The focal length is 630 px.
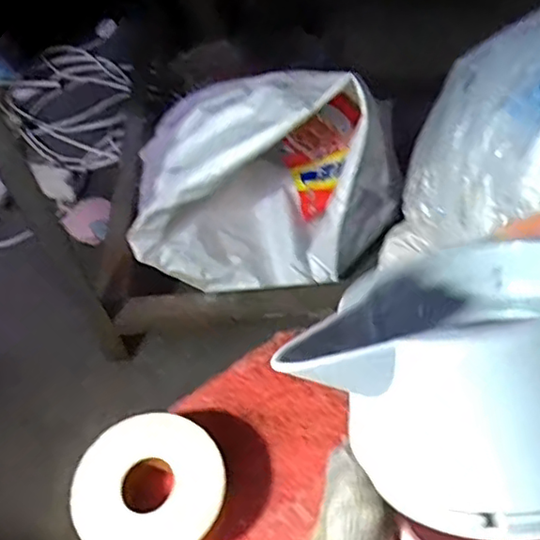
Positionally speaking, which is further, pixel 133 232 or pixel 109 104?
pixel 109 104

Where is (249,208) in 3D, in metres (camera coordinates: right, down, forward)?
(-0.034, -0.102, 1.042)

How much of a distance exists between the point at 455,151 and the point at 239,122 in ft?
1.136

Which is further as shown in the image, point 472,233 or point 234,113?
point 234,113

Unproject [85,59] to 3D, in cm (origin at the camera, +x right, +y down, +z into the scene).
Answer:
(-40.9, -46.8, 141.7)

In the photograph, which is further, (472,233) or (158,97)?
(158,97)

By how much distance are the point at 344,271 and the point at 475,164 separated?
424 mm

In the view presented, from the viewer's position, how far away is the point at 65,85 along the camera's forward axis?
53.72 inches

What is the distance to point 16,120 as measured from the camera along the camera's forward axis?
1.319 metres

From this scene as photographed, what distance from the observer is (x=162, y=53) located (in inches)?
53.80

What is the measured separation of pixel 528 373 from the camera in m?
0.151

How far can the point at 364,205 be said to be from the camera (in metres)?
0.919

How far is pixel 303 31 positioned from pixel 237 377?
1077mm

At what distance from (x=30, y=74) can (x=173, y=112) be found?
0.601 metres

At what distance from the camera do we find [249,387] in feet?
1.582

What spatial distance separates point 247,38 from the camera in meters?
1.287

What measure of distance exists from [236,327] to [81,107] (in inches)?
27.04

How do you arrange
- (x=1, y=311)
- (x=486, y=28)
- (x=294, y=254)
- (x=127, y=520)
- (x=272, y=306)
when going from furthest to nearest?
(x=486, y=28)
(x=1, y=311)
(x=294, y=254)
(x=272, y=306)
(x=127, y=520)

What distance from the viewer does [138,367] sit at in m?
0.982

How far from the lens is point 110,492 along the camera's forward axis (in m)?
0.408

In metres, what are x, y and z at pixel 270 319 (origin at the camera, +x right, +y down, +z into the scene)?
(0.000, 0.072, 0.911)

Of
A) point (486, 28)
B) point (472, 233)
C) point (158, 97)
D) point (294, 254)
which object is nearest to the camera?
point (472, 233)

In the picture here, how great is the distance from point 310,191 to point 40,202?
0.460m
